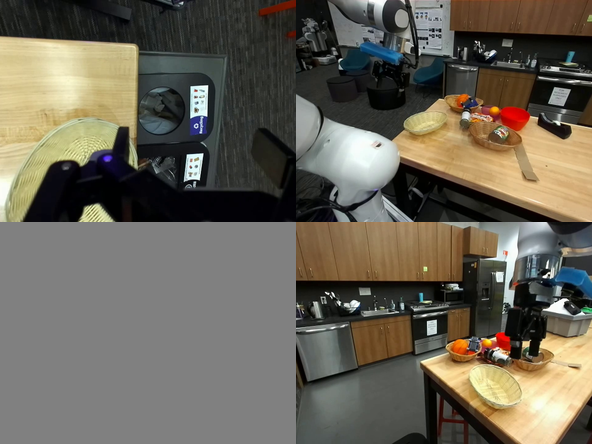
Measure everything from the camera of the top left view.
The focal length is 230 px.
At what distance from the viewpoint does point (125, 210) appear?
96mm

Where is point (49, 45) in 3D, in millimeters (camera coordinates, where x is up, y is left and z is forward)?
(97, 144, 334)

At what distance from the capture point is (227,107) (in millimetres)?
1597

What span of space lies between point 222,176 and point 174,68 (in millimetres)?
904

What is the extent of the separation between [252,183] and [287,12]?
4.231 ft

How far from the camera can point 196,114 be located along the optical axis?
37.14 inches

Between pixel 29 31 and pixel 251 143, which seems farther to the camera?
pixel 251 143

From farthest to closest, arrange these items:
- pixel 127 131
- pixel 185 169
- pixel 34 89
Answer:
1. pixel 185 169
2. pixel 34 89
3. pixel 127 131

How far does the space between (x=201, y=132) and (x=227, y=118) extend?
2.403 ft

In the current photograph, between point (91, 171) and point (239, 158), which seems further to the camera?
point (239, 158)

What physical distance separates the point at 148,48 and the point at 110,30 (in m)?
0.244

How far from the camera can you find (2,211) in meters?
0.371

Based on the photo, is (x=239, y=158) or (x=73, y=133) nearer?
(x=73, y=133)

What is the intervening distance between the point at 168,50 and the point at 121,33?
315 mm

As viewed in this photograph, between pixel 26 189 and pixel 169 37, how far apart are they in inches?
49.18

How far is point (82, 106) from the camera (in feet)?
1.187

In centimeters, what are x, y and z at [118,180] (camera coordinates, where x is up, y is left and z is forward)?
(-2.9, 1.2, 9.4)

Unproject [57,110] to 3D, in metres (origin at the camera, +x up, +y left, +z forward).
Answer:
(0.000, 0.140, 0.354)

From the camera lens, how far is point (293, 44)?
63.73 inches

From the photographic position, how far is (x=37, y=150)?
0.309 meters

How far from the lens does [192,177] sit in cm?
100.8

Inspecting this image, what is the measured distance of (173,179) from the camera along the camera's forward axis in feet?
3.256

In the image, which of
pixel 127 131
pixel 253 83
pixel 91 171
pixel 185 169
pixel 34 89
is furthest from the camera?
pixel 253 83
